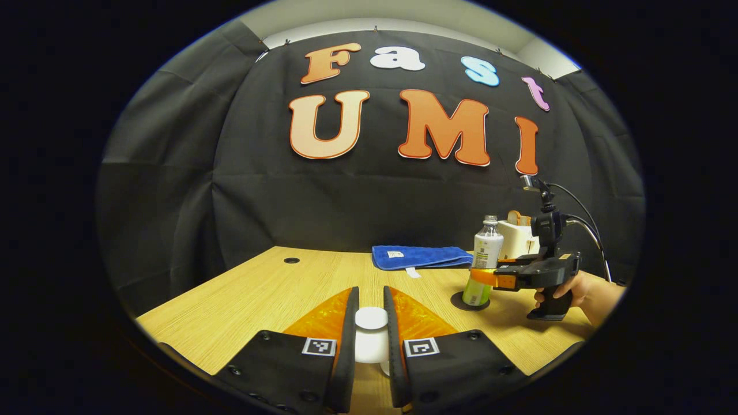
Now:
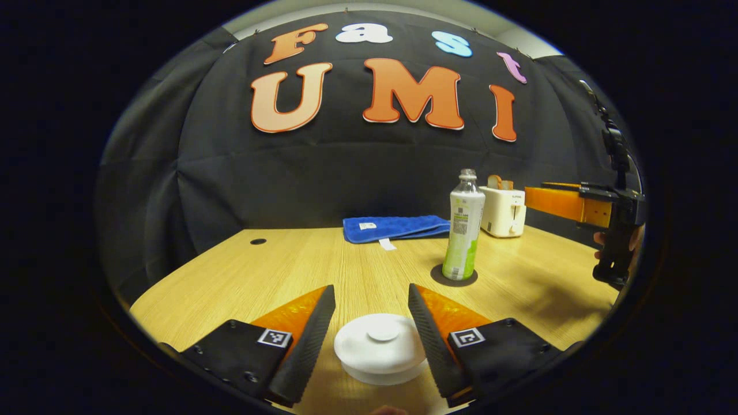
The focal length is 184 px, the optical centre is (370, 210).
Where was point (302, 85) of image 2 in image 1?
[341, 113]
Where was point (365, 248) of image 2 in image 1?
[393, 275]
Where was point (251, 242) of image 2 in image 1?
[285, 260]
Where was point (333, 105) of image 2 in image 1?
[370, 137]
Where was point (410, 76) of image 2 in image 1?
[442, 110]
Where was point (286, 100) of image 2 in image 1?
[325, 127]
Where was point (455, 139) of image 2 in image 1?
[481, 175]
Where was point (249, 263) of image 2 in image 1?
[286, 280]
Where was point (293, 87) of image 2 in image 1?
[331, 114]
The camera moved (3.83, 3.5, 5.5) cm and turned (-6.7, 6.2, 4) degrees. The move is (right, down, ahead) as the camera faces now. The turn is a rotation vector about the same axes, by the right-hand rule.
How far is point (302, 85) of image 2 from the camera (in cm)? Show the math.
Match in image 1: (341, 113)
Lens distortion: too large to triangulate
Depth ≈ 47.2 cm
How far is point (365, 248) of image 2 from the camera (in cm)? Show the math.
Match in image 1: (393, 275)
Lens distortion: too large to triangulate
Depth ≈ 49.5 cm
